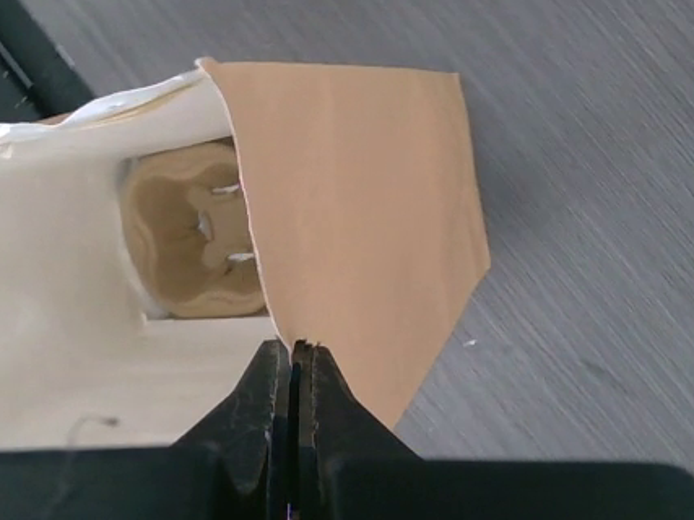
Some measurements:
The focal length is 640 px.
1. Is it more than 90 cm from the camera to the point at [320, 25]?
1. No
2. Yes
1
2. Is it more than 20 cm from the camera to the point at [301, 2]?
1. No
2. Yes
2
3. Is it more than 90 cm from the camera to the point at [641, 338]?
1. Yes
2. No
2
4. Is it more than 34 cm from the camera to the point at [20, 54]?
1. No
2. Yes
2
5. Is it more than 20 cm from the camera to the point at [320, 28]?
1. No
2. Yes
2
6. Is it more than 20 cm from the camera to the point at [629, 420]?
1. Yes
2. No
1
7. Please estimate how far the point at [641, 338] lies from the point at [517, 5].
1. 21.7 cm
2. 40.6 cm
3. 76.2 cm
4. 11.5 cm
1
